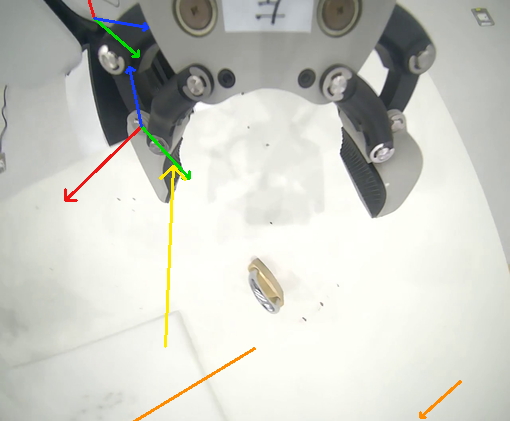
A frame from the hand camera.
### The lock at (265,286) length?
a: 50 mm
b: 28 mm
a

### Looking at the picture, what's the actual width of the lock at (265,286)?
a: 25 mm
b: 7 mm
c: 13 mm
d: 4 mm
a

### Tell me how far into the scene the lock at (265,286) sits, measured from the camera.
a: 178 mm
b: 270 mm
a

